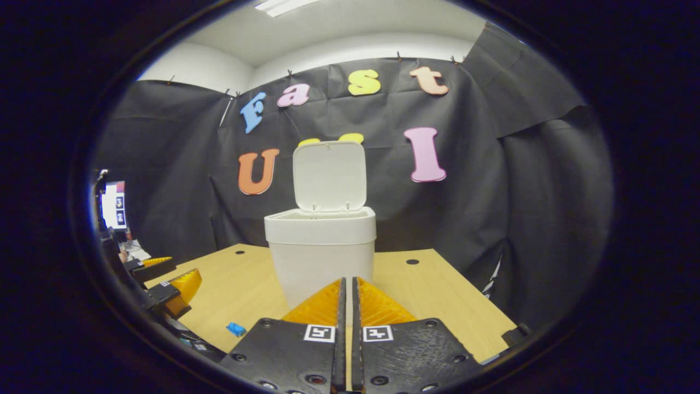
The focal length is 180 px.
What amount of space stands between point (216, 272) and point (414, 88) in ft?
4.650

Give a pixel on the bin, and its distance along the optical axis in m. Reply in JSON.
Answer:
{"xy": [321, 247], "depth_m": 0.278}

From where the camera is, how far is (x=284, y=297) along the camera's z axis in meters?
0.431

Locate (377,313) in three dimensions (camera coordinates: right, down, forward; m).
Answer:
(0.016, 0.077, 0.086)

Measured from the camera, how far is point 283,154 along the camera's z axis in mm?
887

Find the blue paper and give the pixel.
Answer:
[236,329]

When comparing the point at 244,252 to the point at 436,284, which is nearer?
the point at 436,284

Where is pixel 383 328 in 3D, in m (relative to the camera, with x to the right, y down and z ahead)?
(0.016, 0.071, 0.064)

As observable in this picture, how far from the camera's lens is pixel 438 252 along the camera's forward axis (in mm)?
762

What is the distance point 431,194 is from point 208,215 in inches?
52.77

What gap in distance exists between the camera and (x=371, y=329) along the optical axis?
65mm

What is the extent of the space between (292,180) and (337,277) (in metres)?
0.721

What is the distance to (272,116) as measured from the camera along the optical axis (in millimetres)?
903

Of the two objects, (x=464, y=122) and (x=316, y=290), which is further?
(x=464, y=122)

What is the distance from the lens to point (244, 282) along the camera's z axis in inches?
19.01

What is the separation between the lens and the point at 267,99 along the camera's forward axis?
911 millimetres

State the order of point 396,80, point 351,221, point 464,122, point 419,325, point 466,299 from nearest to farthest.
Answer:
point 419,325
point 351,221
point 466,299
point 464,122
point 396,80

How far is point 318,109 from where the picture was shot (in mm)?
858

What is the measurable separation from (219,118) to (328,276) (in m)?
1.426
